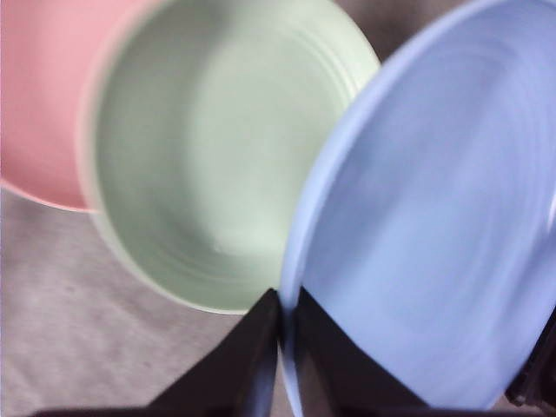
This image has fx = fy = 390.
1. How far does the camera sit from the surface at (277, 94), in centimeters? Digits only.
25.4
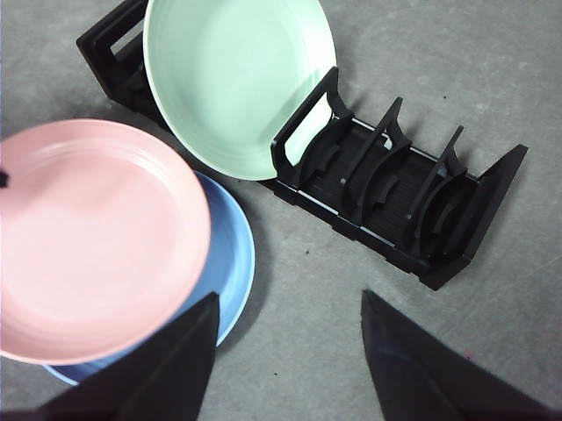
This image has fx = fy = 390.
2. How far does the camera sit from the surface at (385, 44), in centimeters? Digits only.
48.1
